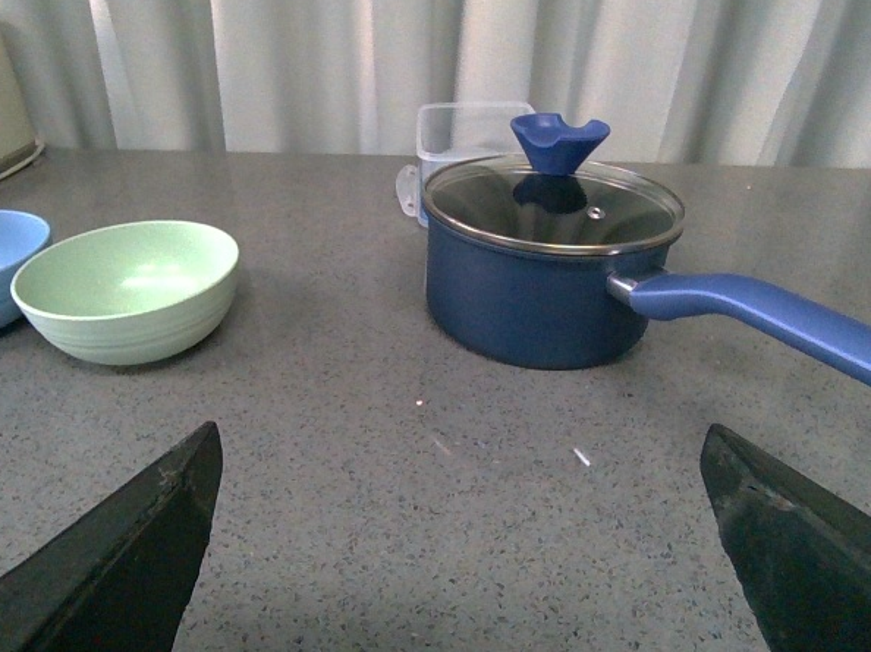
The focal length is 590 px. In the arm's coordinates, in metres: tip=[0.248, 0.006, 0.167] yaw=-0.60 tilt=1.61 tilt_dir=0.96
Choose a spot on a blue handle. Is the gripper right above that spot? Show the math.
Blue handle: at (752, 314)
Going straight down, the gripper lands: below the picture
Error right in the picture ≈ 0.150 m
Error up in the picture ≈ 0.152 m
Picture right, in the arm's axes = (cos(yaw), sin(yaw)) = (cos(-0.60), sin(-0.60)) = (0.825, -0.565)
Picture up, in the arm's axes = (-sin(yaw), cos(yaw)) = (0.565, 0.825)
Move = error right × picture right + error up × picture up = 0.150 × (0.825, -0.565) + 0.152 × (0.565, 0.825) = (0.210, 0.041) m
Target = tip + move = (0.248, 0.006) + (0.210, 0.041) = (0.458, 0.047) m
Distance to move = √(0.210² + 0.041²) = 0.214 m
Lined up (within 0.02 m)? 0.214 ≥ 0.02, so no
